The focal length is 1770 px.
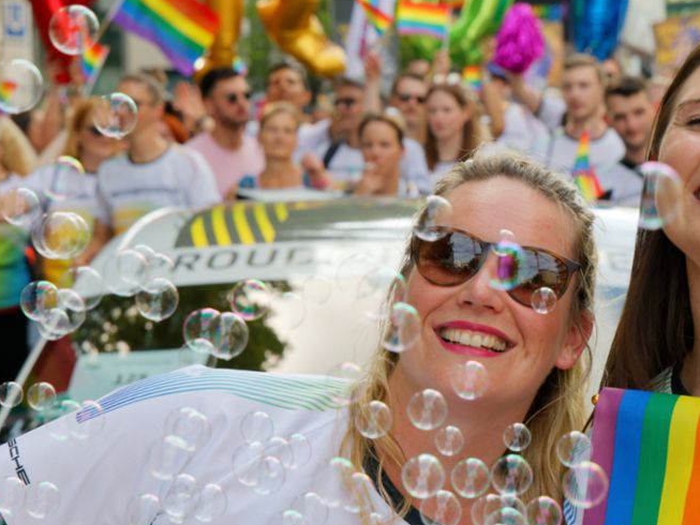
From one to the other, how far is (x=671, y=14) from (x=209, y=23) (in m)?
14.9

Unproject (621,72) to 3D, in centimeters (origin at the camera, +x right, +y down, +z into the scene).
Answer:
(245, -172, 1582)

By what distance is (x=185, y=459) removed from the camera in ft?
8.71

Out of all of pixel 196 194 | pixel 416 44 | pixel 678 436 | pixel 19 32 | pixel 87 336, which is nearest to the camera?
pixel 678 436

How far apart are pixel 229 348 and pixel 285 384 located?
336mm

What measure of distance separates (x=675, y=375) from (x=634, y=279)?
0.17m

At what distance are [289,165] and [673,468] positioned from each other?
5.76 meters

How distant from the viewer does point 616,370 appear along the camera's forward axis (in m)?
2.72

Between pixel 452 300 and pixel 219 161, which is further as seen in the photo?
pixel 219 161

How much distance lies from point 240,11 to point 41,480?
8734 millimetres

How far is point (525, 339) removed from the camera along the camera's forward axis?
8.33ft

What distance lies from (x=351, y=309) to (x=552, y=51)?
13290 mm

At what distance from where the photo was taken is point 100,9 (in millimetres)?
33714

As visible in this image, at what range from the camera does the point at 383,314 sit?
2818 millimetres

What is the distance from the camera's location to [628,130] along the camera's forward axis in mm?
8429

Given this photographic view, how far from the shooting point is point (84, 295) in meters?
4.66

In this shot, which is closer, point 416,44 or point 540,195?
point 540,195

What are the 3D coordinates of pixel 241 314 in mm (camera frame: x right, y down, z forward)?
(-252, 121, 4156)

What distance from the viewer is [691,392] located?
2633mm

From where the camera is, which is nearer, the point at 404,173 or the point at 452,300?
the point at 452,300

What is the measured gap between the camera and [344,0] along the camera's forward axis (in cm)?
1653

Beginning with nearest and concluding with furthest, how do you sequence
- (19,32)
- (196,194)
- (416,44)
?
1. (196,194)
2. (416,44)
3. (19,32)

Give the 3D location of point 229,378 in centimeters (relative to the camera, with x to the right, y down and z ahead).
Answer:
(-19, 18, 280)
